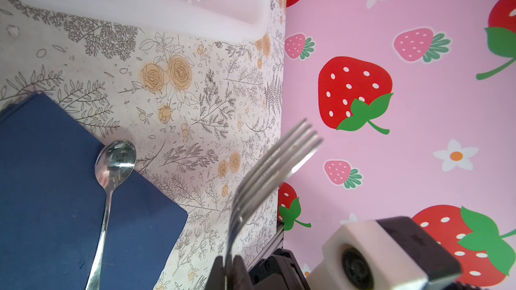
Please report the distance between the fingertips and the fork at (263,175). [millimeters]
=> roughly 46 mm
Please report the distance between the fingertips and the spoon at (111,182). [millimeters]
=> roughly 147 mm
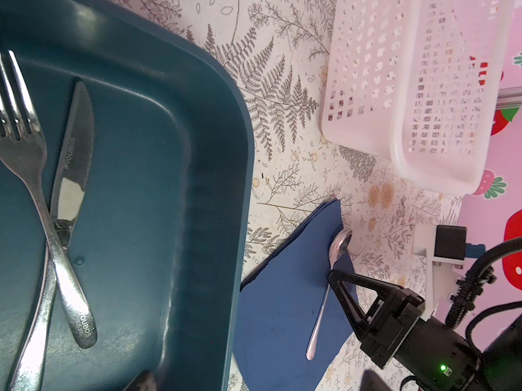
Please report the distance between the fingertips and the knife at (72,144). [millimeters]
=> roughly 163 mm
Please report the distance between the fingertips and the fork at (34,185). [millimeters]
=> roughly 159 mm
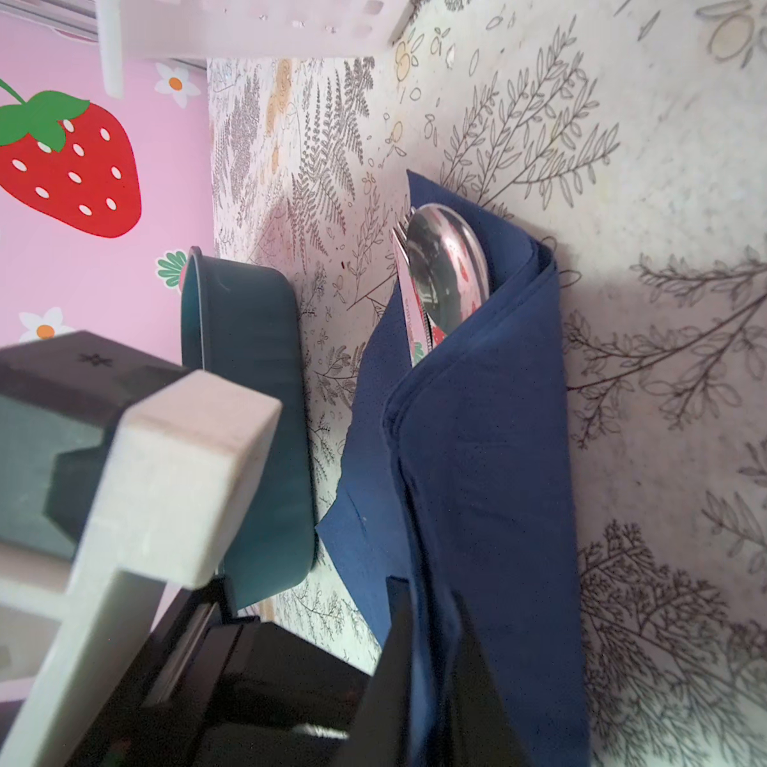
Please report the distance between the fingertips and the fork at (400,245). [millimeters]
=> roughly 126 mm
Please report the distance between the fingertips and the spoon at (445,266). [millimeters]
=> roughly 99 mm
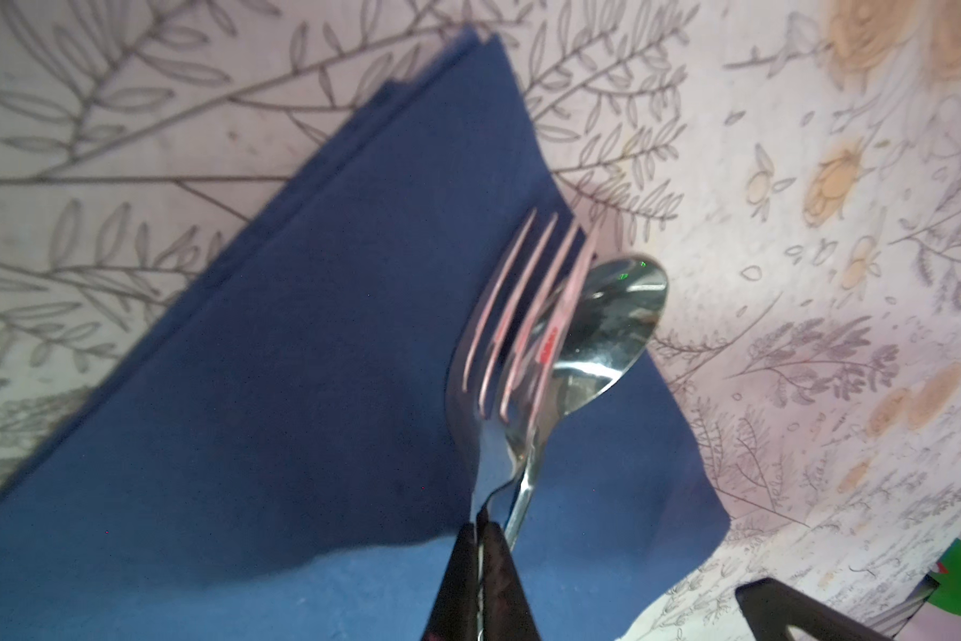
Please report the distance between the fingertips and the fork at (505,310). [millimeters]
=> roughly 59 mm
